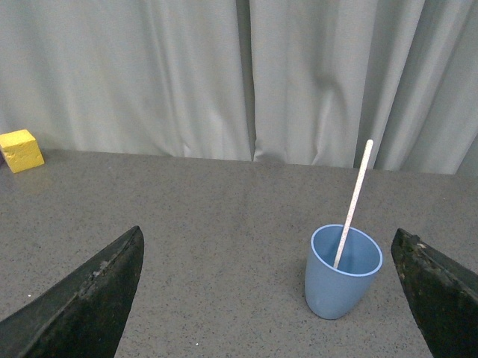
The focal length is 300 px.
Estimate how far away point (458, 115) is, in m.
0.635
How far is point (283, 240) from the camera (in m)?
0.484
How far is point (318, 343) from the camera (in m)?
0.347
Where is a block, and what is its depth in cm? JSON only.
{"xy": [20, 149], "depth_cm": 59.6}
